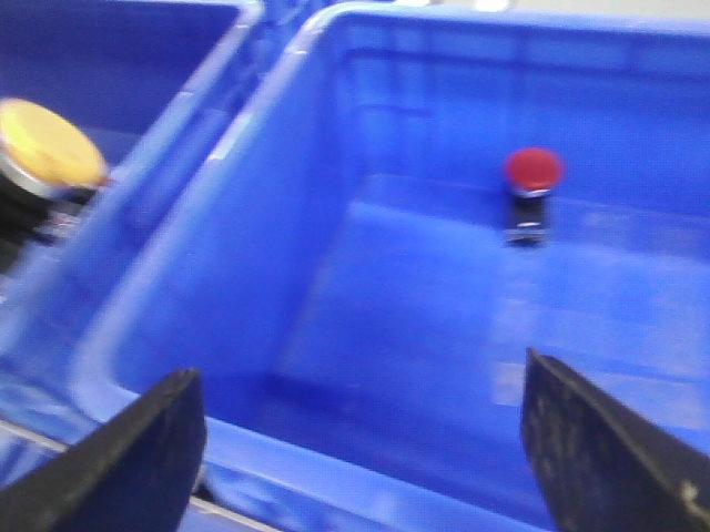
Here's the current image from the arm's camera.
**Splitting the picture with one vertical line so the red button at 534,169 and the yellow button at 40,141 land on different sides, which side gets the red button at 534,169: left or right?**
Right

**Suppose the image were accidentally flipped horizontally. Would the red button at 534,169 then show up to the right or left of the yellow button at 40,141?**
Left

**If depth is the z coordinate along the optical axis, pointing away from the lens, is the depth of the yellow button at 40,141 higher than that of the red button at 534,169?**
No

